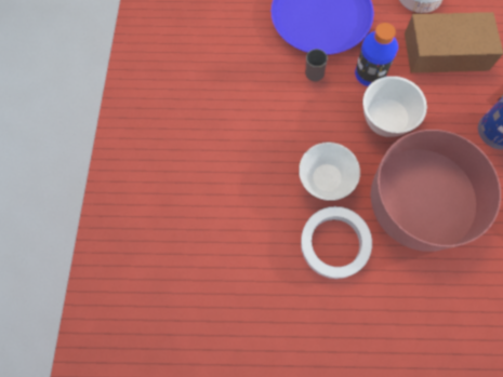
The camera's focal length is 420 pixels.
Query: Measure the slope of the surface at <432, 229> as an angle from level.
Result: Roughly 0 deg.
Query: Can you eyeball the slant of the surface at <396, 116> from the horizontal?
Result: Roughly 0 deg.
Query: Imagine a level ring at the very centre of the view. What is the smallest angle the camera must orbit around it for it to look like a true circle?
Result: Roughly 17 deg.
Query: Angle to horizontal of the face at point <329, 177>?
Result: Roughly 0 deg.
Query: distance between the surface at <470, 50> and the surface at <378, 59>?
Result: Roughly 16.9 centimeters.
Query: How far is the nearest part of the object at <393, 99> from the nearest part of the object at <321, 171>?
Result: Roughly 5.9 centimeters.
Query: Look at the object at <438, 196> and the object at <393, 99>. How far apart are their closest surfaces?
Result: Roughly 1.3 centimeters.
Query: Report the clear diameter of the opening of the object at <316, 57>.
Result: Roughly 3.4 centimeters.
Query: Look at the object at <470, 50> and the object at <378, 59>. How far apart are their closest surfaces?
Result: Roughly 4.3 centimeters.
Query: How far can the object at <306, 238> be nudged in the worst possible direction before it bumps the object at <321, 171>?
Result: Roughly 1.5 centimeters.
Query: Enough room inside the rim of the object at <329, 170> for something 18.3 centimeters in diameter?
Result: No.
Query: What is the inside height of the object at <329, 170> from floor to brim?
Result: Roughly 3.6 centimeters.
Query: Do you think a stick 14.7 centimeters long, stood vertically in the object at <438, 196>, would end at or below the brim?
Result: No.
